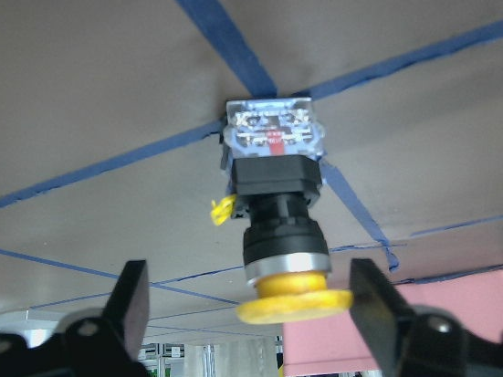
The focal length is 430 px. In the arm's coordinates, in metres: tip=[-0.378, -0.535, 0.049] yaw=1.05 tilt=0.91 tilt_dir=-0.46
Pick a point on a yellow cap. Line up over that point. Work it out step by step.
Yellow cap: at (293, 299)
Where the gripper would land: (235, 136)
Error right in the picture ≈ 0.011 m
Error up in the picture ≈ 0.032 m (measured in the arm's xy plane; from this camera angle, the point appears below the landing spot)
Picture right, in the arm's axes = (cos(yaw), sin(yaw)) = (cos(1.05), sin(1.05)) = (0.498, 0.867)
Picture up, in the arm's axes = (-sin(yaw), cos(yaw)) = (-0.867, 0.498)
Move = error right × picture right + error up × picture up = 0.011 × (0.498, 0.867) + 0.032 × (-0.867, 0.498) = (-0.022, 0.025) m
Target = tip + move = (-0.378, -0.535) + (-0.022, 0.025) = (-0.400, -0.510) m
Distance to move = √((-0.022)² + 0.025²) = 0.033 m
Already lined up (within 0.02 m)? 0.033 ≥ 0.02, so no
